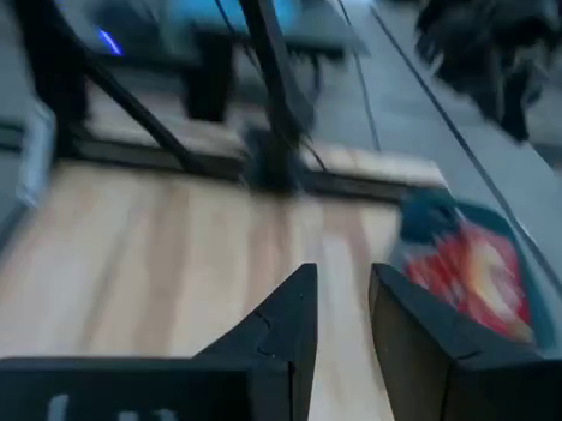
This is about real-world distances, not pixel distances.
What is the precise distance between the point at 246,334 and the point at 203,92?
3.132 feet

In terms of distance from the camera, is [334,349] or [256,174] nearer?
[334,349]

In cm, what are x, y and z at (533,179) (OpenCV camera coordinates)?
(164.6, -20.4, 242.6)

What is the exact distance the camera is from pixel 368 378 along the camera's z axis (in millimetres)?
506

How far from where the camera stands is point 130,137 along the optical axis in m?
0.79

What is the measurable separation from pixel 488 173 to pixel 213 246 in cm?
228.0

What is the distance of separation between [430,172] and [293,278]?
2.925ft

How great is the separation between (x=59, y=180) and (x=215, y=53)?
44.3 cm

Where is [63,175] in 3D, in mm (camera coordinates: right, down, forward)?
(-359, -58, 669)

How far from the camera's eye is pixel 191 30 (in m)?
0.88

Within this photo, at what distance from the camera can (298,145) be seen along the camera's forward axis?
0.70 m

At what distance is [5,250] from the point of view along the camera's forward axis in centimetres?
54.1

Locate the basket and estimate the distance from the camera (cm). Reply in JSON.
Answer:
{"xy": [436, 218], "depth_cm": 60.4}

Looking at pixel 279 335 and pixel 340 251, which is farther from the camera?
pixel 340 251

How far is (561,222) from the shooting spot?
7.017ft

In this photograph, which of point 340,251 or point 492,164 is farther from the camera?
point 492,164

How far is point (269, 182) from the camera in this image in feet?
2.44

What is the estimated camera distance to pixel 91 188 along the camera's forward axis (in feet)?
2.16
